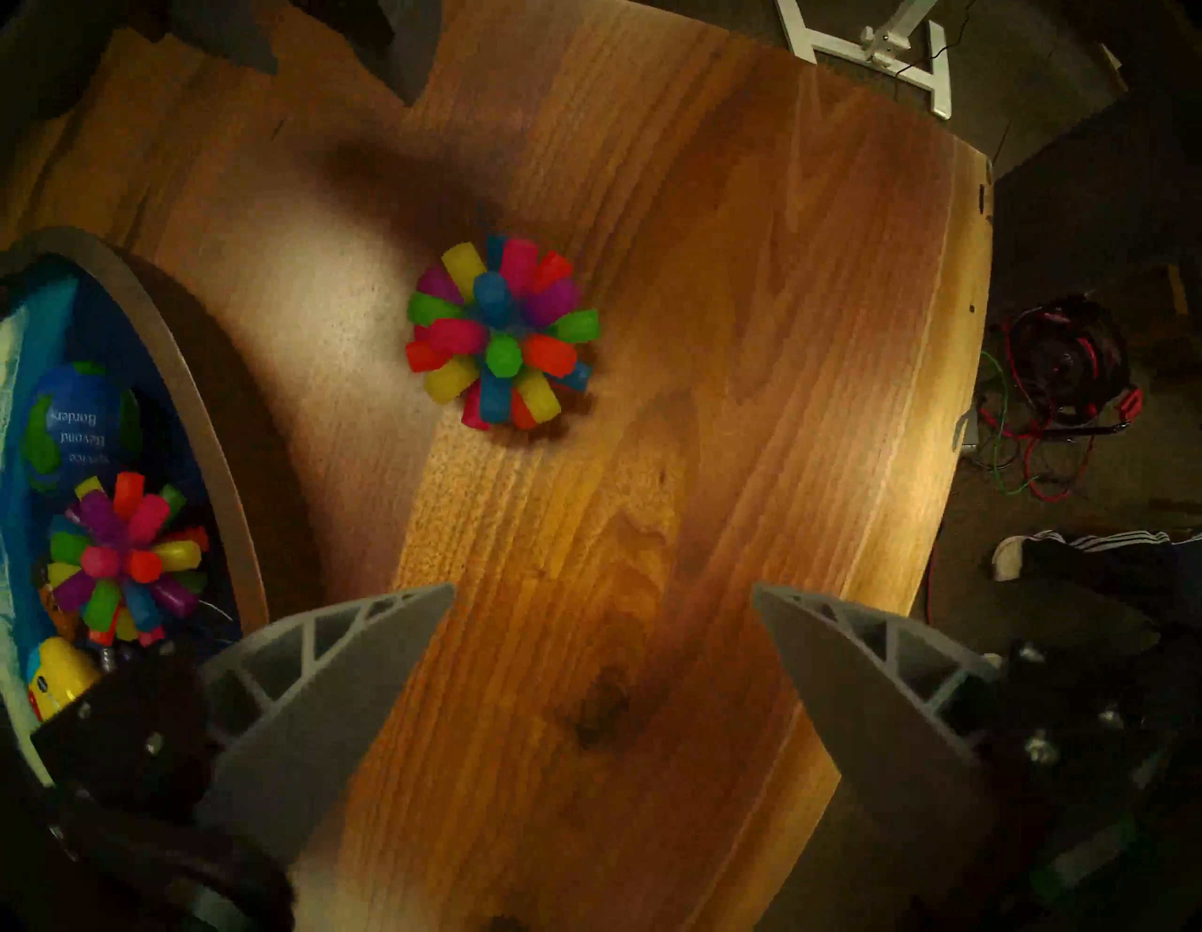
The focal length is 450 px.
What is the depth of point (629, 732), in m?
0.219
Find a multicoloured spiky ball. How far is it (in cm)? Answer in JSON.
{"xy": [498, 328], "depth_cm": 15.7}
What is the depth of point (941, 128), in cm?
22.5
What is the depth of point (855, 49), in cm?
94.6
